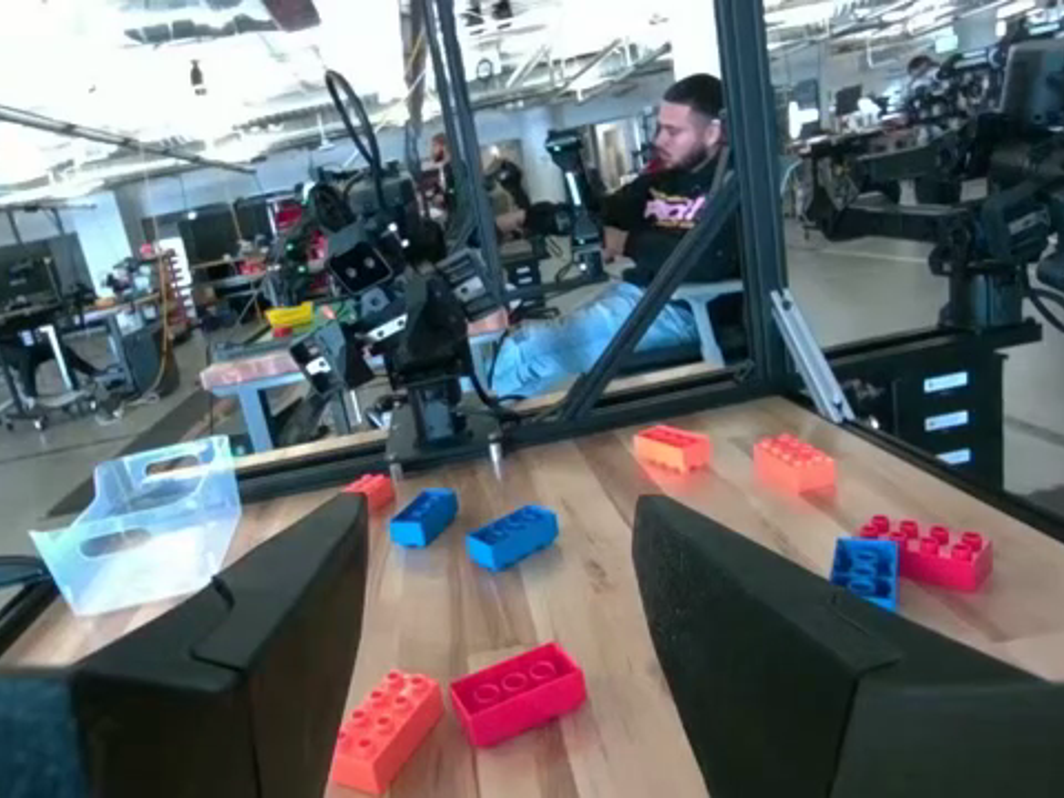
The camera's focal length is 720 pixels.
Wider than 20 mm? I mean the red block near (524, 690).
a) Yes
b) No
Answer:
a
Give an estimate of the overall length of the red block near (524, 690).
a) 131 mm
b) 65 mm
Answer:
b
